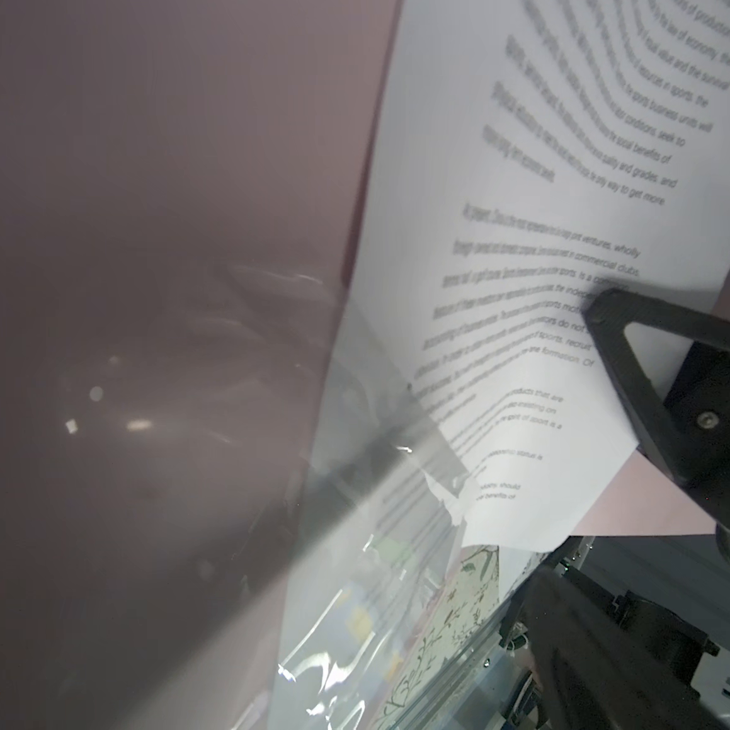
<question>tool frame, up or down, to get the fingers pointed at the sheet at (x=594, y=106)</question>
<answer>Go up.</answer>
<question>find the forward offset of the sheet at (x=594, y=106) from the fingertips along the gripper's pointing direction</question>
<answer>It's 2.8 in.</answer>
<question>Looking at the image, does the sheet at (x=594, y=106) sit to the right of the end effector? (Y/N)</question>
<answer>Y</answer>
